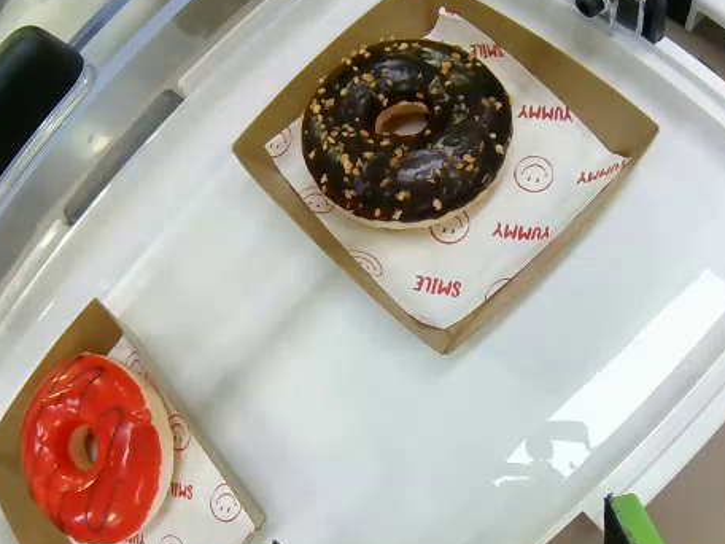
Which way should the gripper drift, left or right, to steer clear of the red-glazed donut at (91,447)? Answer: Right
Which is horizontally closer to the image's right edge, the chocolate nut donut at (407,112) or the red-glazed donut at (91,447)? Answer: The chocolate nut donut
